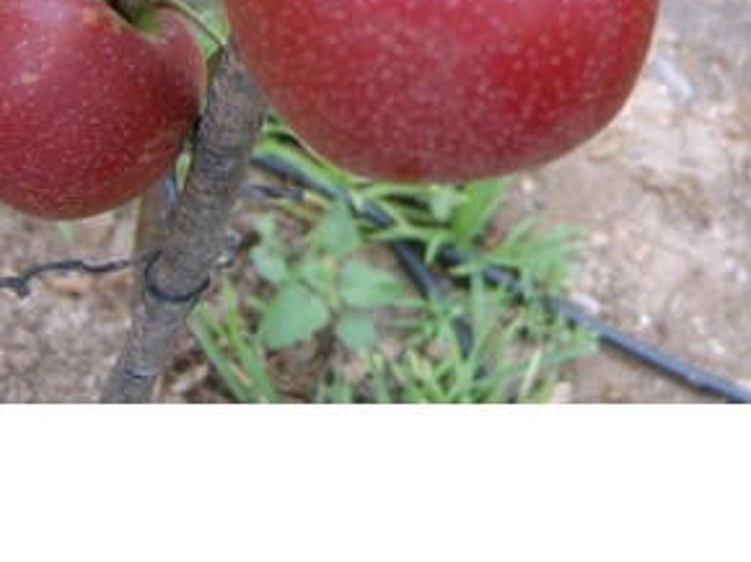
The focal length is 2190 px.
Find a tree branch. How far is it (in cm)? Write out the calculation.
Pixel: (192, 231)
Edge pixels: (130, 400), (239, 55)
Apparent size = √((239 - 130)² + (400 - 55)²) = 362 px
Actual size ≈ 9.3 cm
Distance = focal length × actual size / apparent size = 2190 × 9.3 / 362 = 56.3 cm
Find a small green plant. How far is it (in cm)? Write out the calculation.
Pixel: (381, 306)
Edge pixels: (226, 275), (589, 337)
Apparent size = √((589 - 226)² + (337 - 275)²) = 368 px
Actual size ≈ 14.8 cm
Distance = focal length × actual size / apparent size = 2190 × 14.8 / 368 = 88.1 cm
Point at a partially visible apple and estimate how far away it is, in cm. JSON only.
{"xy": [66, 91], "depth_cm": 53.7}
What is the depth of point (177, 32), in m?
0.56
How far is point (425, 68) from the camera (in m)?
0.44
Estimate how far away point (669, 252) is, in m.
0.95
